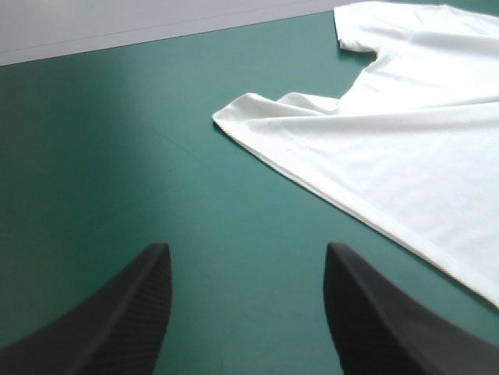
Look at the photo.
| required lateral move for the T-shirt at pixel (405, 155) | Right. |
| forward reach from fingertips to the T-shirt at pixel (405, 155) | 344 mm. |
